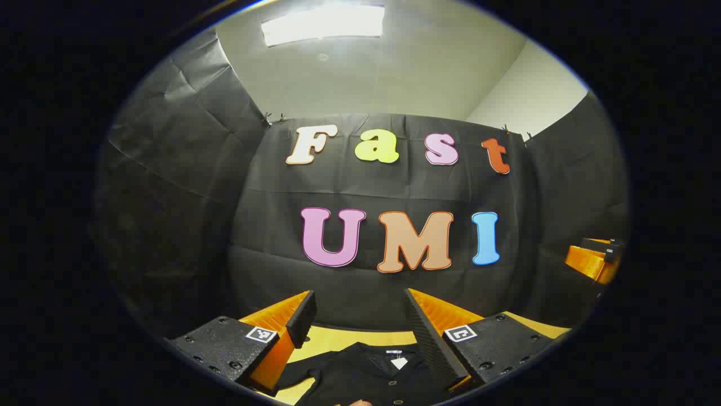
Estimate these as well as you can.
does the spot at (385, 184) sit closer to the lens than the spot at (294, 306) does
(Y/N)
N.

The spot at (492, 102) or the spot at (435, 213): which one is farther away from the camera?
I think the spot at (492, 102).

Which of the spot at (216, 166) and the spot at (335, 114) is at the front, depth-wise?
The spot at (216, 166) is closest.

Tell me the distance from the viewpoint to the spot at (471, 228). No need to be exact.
About 686 millimeters from the camera.

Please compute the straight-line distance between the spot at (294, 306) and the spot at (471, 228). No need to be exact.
Somewhere around 795 millimeters.

